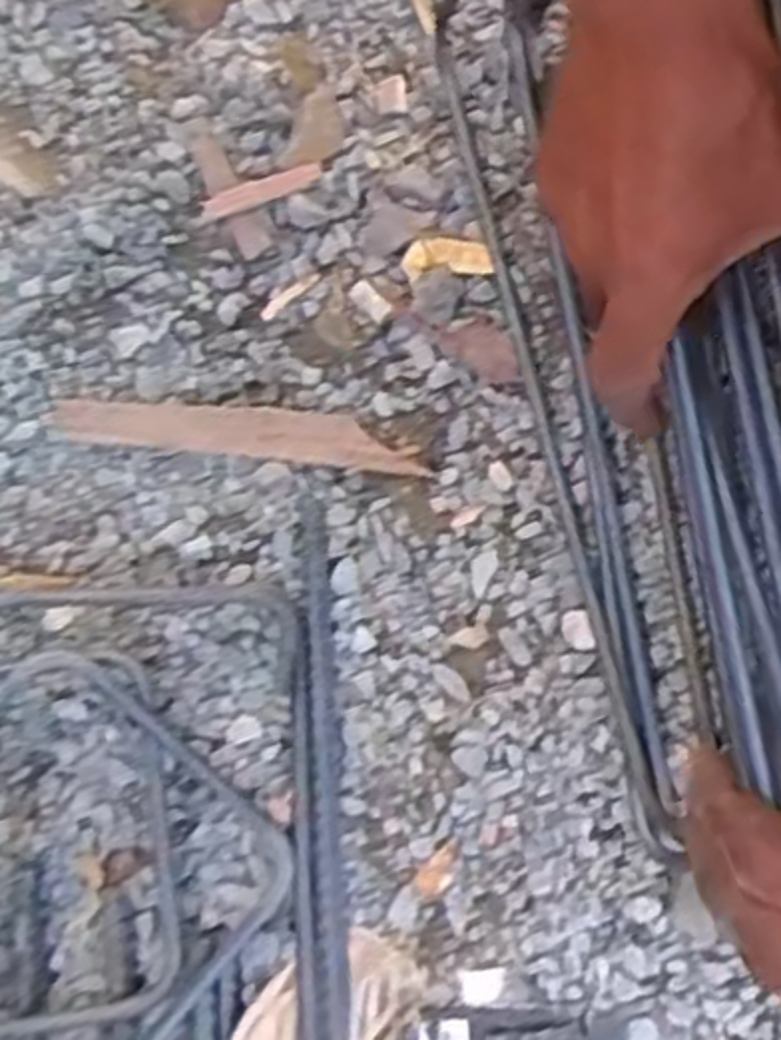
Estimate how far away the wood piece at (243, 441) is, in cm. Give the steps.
Edges: (52, 419), (413, 455)
Actual size ≈ 15.0 cm
Size in pixels = √((413 − 52)² + (455 − 419)²) = 363 px
Focal length ≈ 1230 px
Depth = focal length × actual size ÷ size in pixels = 1230 × 15.0 ÷ 363 = 50.8 cm
